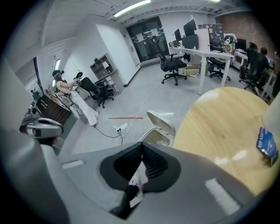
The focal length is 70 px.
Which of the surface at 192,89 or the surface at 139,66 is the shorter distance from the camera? the surface at 192,89
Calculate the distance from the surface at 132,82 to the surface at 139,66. about 1.87 m
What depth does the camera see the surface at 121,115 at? about 1.37 m
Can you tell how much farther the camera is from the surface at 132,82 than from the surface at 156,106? about 1.19 m
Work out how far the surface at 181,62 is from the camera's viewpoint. about 1.24 m
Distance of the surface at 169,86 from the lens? about 1.50 m
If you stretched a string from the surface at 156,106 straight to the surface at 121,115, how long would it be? about 0.73 m
